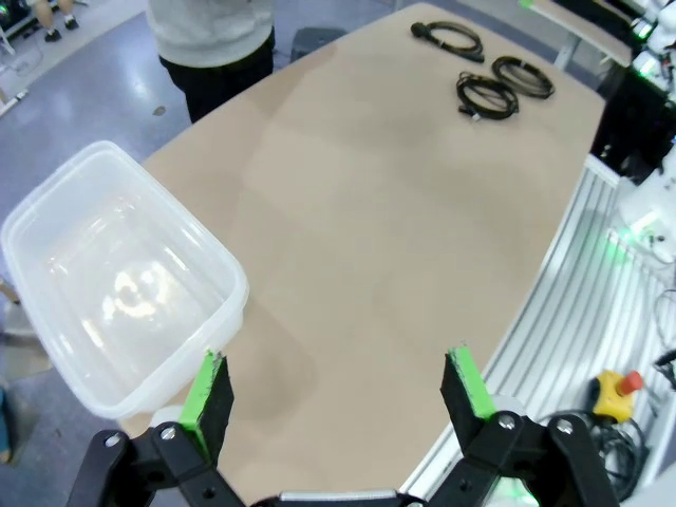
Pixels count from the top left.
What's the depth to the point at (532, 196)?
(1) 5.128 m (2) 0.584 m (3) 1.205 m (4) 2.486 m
(2)
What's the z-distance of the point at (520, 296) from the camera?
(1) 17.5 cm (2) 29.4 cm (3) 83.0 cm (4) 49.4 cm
(4)
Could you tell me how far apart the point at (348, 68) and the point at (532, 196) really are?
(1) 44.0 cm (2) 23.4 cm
(1)
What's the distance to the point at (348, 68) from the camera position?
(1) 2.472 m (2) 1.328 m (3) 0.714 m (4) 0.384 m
(3)
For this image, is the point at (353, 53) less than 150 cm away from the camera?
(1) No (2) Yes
(2)
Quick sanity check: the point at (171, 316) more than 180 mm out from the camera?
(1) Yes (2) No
(1)
